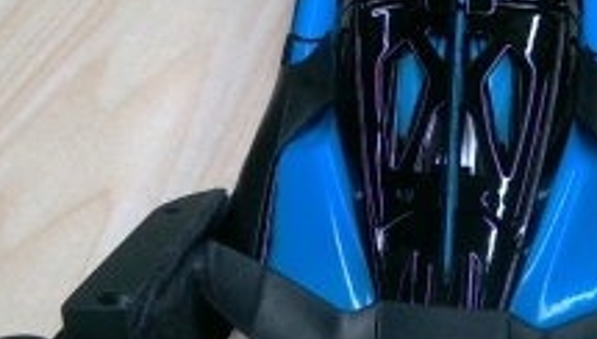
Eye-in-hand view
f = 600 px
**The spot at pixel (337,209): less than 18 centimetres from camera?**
yes

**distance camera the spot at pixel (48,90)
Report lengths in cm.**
Approximately 15.1 centimetres.

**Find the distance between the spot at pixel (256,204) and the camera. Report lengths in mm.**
Depth: 82 millimetres.

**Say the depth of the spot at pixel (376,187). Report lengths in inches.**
Depth: 3.1 inches.

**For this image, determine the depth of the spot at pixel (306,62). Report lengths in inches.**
Estimated at 3.6 inches.

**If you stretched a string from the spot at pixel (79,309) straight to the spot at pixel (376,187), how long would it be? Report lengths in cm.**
Looks like 3.8 centimetres.

